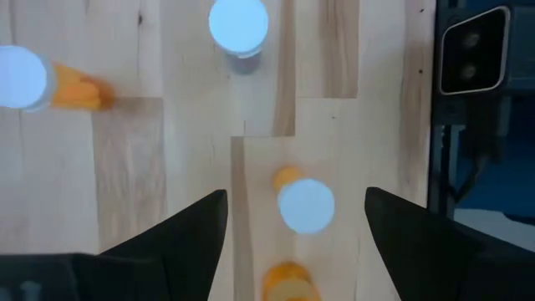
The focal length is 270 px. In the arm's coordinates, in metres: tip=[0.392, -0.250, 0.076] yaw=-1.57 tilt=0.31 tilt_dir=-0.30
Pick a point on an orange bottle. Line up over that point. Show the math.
Orange bottle: pixel (306, 205)
Spot straight below the gripper: (289, 193)
Gap right in the picture ≈ 0.007 m
Gap up in the picture ≈ -0.005 m
Picture right, in the arm's axes = (cos(yaw), sin(yaw)) = (cos(-1.57), sin(-1.57)) = (0.001, -1.000)
Picture up, in the arm's axes = (-sin(yaw), cos(yaw)) = (1.000, 0.001)
Move = gap right × picture right + gap up × picture up = 0.007 × (0.001, -1.000) + (-0.005) × (1.000, 0.001) = (-0.005, -0.007) m
Target = tip + move = (0.392, -0.250) + (-0.005, -0.007) = (0.387, -0.257) m
Length of the move = √((-0.005)² + (-0.007)²) = 0.009 m
Already lined up (within 0.02 m)? 0.009 < 0.02, so yes
